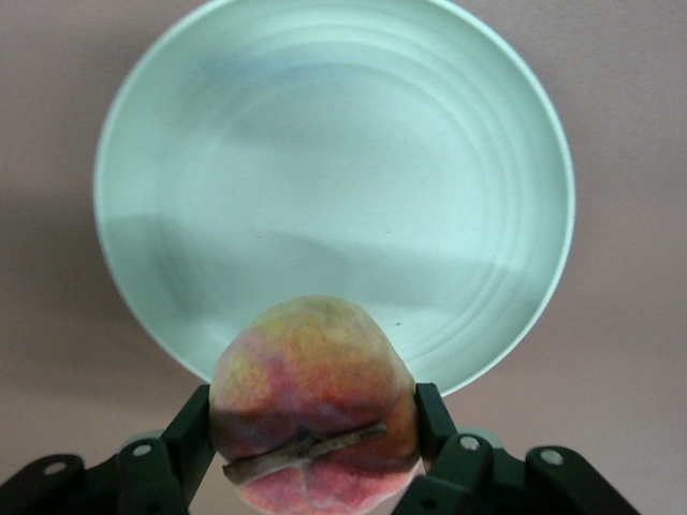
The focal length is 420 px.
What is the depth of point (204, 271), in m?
0.227
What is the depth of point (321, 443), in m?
0.129
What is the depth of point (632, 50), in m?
0.183
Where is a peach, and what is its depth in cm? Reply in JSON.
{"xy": [313, 372], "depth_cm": 13.5}
